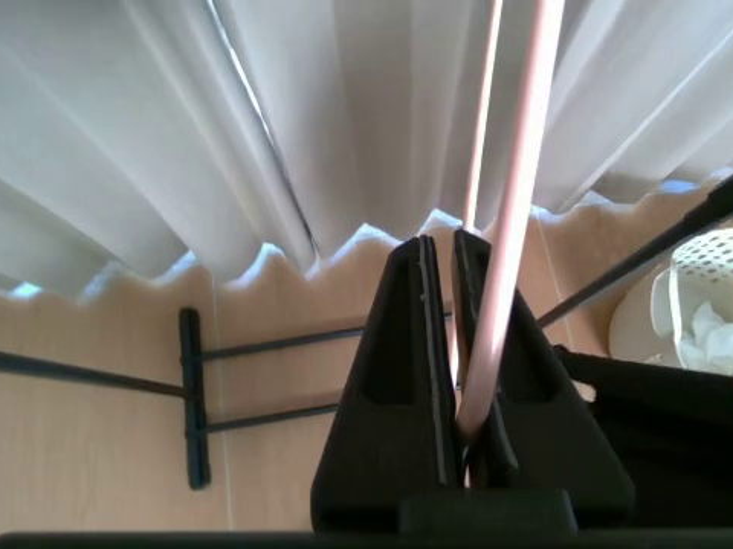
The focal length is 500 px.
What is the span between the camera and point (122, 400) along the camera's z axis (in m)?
1.148

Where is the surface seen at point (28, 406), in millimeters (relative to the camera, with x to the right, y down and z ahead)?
(-748, 293, 1154)

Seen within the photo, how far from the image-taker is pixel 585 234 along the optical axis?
122.5cm

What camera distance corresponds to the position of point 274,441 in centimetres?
112.0

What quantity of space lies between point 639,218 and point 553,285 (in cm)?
30.6

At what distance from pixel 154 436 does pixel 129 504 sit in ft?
0.464

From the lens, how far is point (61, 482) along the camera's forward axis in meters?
1.111

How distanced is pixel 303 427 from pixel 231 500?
20.9cm

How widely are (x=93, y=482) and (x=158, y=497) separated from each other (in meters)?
0.144

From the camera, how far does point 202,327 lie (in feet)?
3.780

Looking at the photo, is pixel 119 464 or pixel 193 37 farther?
pixel 119 464

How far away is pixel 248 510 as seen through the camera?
107.9cm

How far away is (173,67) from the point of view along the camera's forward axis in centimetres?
55.6

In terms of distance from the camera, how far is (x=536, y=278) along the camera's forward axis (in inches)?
46.82

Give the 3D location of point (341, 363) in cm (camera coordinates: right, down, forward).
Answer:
(-5.6, 20.2, 113.6)

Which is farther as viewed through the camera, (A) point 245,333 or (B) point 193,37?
(A) point 245,333

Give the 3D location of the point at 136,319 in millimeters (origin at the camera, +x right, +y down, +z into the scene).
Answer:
(-513, 101, 1154)

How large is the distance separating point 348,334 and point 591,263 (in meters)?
0.623

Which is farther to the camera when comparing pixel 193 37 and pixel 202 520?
pixel 202 520

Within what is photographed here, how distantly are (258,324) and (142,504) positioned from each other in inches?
17.60

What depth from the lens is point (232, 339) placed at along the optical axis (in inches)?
44.92
